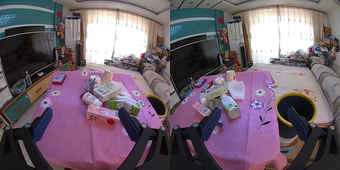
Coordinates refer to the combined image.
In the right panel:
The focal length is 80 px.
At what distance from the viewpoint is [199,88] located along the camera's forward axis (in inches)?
20.90

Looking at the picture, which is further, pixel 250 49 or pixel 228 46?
pixel 250 49

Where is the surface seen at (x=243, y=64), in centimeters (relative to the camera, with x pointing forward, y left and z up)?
(266.5, 39.3, 68.5)

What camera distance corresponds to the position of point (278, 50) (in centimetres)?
262.1

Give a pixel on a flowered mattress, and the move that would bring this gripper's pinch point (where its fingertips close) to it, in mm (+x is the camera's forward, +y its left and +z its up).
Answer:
(291, 78), offset (1469, -779, 171)

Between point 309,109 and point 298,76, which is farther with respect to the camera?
point 298,76

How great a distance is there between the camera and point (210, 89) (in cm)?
38.3

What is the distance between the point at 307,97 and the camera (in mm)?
397

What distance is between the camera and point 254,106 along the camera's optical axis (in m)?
0.34

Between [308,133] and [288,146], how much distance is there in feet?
1.96

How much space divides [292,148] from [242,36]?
9.862 ft

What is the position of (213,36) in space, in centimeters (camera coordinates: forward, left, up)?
(193.8, 127.7, 150.5)

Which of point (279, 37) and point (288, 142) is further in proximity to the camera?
point (279, 37)

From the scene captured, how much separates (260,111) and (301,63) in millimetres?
2540

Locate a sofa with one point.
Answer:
[338,91]

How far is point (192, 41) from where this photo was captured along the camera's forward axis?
1187mm

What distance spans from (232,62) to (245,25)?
161.0 centimetres

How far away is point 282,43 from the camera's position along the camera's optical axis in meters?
2.46

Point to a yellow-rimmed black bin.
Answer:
(295, 108)

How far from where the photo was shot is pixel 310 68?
1.90 m
